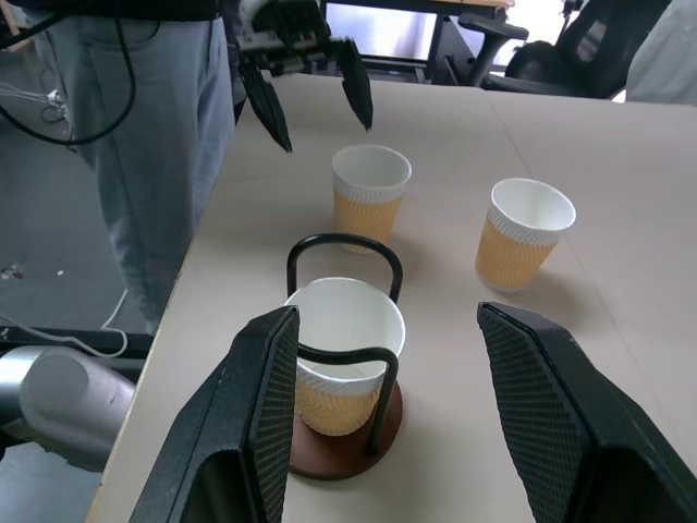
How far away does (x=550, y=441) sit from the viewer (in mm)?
70

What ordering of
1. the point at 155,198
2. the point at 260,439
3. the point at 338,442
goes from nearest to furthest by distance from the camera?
1. the point at 260,439
2. the point at 338,442
3. the point at 155,198

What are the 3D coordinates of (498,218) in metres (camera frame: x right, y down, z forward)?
(0.133, -0.038, 0.366)

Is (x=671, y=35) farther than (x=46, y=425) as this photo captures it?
Yes

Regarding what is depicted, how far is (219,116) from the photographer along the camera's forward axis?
779 mm

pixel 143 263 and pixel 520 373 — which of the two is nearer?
pixel 520 373

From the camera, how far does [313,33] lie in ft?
1.09

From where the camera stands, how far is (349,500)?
10.18 inches

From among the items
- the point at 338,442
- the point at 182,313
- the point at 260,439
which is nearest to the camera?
the point at 260,439

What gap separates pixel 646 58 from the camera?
36.68 inches

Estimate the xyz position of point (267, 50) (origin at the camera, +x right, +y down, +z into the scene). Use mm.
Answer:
(-58, -164, 328)

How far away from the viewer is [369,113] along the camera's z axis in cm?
35.8

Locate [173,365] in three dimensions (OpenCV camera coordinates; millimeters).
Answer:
(-126, 77, 318)

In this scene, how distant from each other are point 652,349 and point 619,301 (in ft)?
0.18

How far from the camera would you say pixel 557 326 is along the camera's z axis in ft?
0.27

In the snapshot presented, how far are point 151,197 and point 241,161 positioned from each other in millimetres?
299

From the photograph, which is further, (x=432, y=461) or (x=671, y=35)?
(x=671, y=35)

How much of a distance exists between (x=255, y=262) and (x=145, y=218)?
0.47 m

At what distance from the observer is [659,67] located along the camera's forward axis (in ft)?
3.01

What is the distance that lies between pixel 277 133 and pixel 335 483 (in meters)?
0.25

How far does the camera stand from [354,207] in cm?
38.3

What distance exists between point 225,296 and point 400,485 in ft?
0.66

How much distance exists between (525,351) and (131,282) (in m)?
0.92
